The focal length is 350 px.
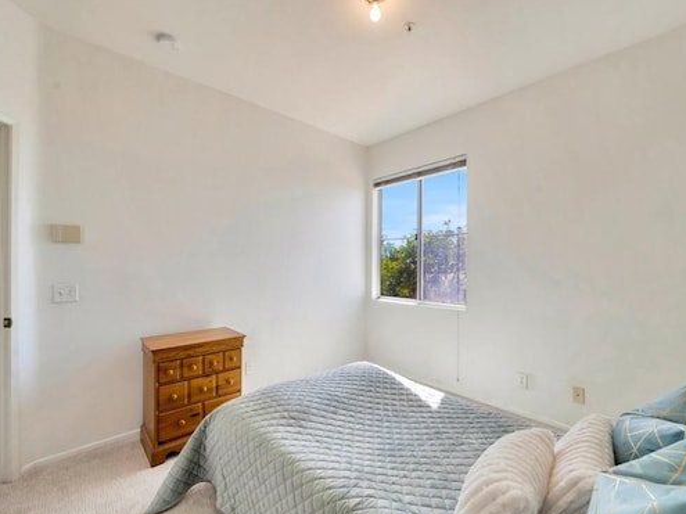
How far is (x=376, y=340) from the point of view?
3.81m

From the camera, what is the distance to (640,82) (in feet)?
7.02

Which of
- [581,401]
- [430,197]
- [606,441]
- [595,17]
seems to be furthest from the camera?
[430,197]

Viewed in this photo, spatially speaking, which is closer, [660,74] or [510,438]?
[510,438]

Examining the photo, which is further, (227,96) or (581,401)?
(227,96)

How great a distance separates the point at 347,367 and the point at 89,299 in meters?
1.68

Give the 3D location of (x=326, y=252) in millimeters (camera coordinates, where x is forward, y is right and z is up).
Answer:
(3562, -164, 32)

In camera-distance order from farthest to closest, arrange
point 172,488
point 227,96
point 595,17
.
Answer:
point 227,96
point 595,17
point 172,488

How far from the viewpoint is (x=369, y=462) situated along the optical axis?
1.24m

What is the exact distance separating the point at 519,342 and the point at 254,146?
2.67m

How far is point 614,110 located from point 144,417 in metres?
3.64

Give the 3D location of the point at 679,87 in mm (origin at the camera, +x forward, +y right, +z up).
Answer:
(2013, 1901, 947)

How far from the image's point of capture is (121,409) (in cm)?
234

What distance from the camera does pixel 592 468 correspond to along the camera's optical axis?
2.86 ft

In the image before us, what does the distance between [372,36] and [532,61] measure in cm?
110

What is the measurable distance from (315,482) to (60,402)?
1902 mm

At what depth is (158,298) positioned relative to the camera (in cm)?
251

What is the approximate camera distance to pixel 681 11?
6.24 ft

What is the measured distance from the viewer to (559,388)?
2447 mm

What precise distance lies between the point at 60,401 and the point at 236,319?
3.95 ft

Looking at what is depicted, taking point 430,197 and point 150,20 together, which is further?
point 430,197

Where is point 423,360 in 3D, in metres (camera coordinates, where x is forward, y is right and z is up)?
(3.32, 0.77, -1.00)

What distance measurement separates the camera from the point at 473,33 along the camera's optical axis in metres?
2.10
